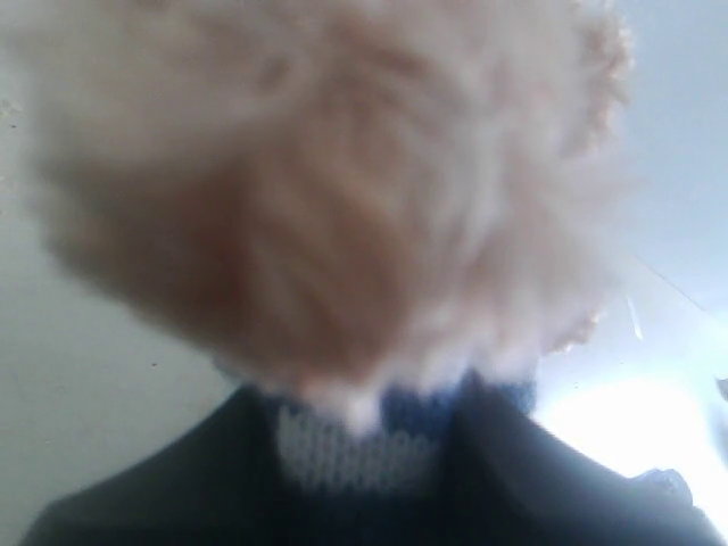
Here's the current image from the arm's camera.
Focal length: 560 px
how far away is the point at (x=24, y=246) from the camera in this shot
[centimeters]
25.9 centimeters.
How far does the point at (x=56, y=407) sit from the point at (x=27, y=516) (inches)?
1.7 inches.
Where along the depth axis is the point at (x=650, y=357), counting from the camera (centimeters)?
92.5 centimeters.
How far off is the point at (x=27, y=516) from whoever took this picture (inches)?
8.6 inches.
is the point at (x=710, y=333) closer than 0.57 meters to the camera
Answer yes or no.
No.
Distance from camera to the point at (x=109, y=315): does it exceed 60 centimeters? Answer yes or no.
No.
